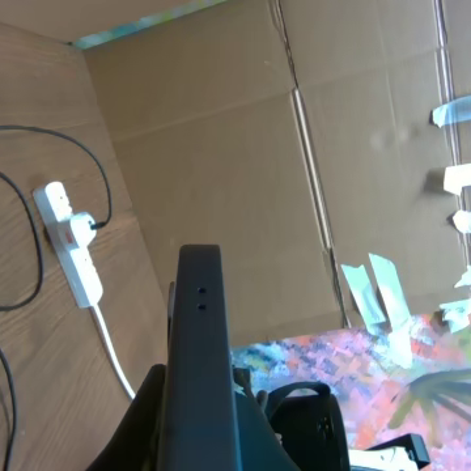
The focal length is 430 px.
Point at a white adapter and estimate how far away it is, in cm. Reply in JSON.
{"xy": [72, 233], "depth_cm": 63.9}
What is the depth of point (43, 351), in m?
0.581
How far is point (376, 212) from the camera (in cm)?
97.4
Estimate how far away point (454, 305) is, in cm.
102.4
